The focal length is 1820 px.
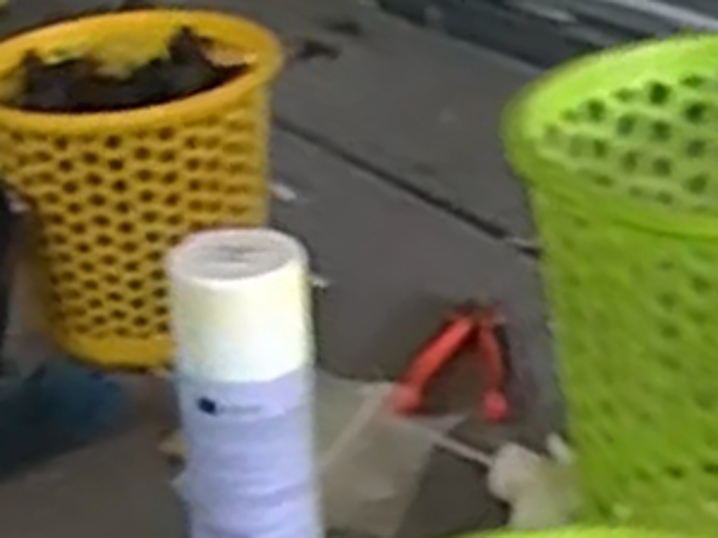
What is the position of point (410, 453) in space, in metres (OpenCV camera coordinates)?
(0.029, 0.108, 1.096)

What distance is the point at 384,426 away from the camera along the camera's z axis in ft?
3.69

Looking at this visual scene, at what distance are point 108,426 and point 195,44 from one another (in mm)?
275

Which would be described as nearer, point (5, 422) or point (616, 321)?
point (616, 321)

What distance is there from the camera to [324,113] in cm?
167.8

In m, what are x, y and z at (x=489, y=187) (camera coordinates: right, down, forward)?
(0.112, -0.071, 1.608)

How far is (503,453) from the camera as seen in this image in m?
1.07

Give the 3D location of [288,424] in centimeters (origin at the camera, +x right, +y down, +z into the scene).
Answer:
(-3.5, 7.6, 90.0)

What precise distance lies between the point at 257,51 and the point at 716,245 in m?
0.52

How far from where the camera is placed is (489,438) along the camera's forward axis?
1121mm

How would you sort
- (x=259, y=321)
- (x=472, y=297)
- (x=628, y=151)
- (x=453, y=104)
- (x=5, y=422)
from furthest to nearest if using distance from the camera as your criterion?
1. (x=453, y=104)
2. (x=472, y=297)
3. (x=5, y=422)
4. (x=628, y=151)
5. (x=259, y=321)

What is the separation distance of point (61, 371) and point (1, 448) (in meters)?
0.09

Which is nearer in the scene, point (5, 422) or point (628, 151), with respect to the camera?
point (628, 151)

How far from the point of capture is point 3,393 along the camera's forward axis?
1155mm

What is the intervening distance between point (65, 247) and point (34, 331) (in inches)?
3.31

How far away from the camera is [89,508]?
1100mm

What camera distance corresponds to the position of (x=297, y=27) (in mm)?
2012

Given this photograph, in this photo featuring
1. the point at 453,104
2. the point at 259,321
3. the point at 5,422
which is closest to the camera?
the point at 259,321

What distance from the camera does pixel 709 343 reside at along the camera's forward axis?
2.708 feet

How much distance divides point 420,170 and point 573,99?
2.041ft

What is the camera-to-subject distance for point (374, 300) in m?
1.36

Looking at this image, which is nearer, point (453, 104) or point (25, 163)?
point (25, 163)

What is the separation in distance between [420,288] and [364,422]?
0.25 m
